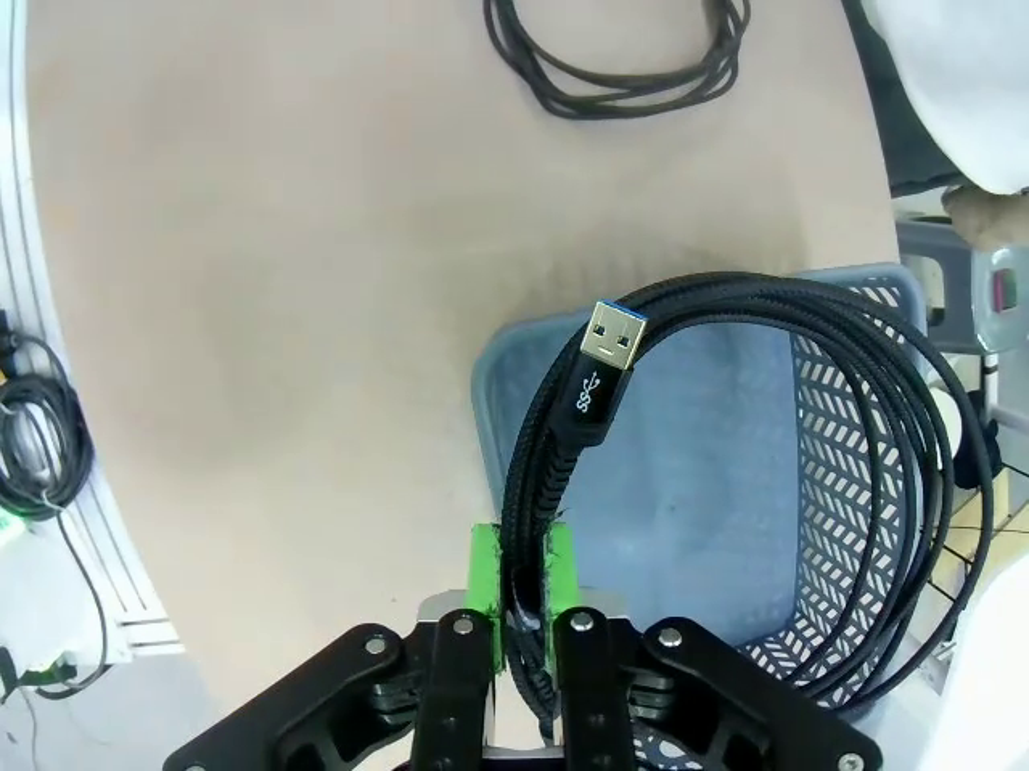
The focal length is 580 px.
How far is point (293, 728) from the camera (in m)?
0.077
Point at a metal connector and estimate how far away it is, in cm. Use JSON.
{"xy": [613, 336], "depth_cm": 12.6}
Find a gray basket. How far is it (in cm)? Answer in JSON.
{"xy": [716, 509], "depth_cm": 38.0}
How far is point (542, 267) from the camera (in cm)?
33.7
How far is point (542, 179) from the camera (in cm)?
32.6
